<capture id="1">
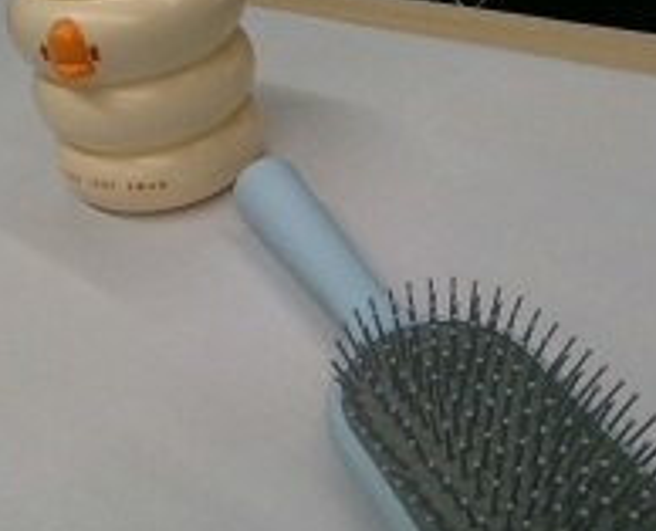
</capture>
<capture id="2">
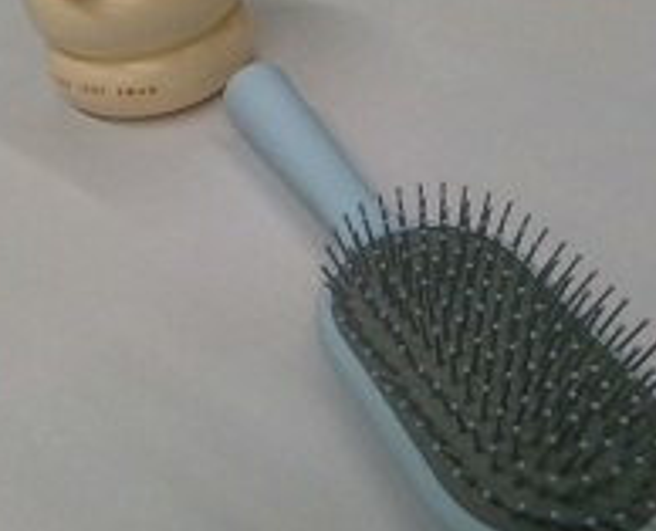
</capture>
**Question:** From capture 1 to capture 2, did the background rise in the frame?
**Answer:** Yes

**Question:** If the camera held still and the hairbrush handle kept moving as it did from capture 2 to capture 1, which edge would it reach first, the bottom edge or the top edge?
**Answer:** The bottom edge

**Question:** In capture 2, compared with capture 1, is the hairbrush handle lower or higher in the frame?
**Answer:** Higher

